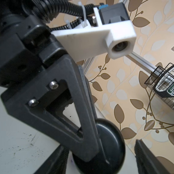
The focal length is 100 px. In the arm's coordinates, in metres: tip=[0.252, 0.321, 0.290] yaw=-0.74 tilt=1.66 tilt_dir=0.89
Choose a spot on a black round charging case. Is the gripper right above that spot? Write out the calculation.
Black round charging case: at (110, 149)
Going straight down, the gripper lands at: (100, 146)
Offset right in the picture ≈ 0.005 m
Offset up in the picture ≈ -0.007 m
Picture right, in the arm's axes = (cos(yaw), sin(yaw)) = (cos(-0.74), sin(-0.74)) = (0.738, -0.674)
Picture up, in the arm's axes = (-sin(yaw), cos(yaw)) = (0.674, 0.738)
Move = offset right · picture right + offset up · picture up = 0.005 · (0.738, -0.674) + (-0.007) · (0.674, 0.738) = (-0.001, -0.009) m
Goal = tip + move = (0.252, 0.321) + (-0.001, -0.009) = (0.251, 0.312) m
Distance to move = √((-0.001)² + (-0.009)²) = 0.009 m
Lined up (within 0.02 m)? 0.009 < 0.02, so yes
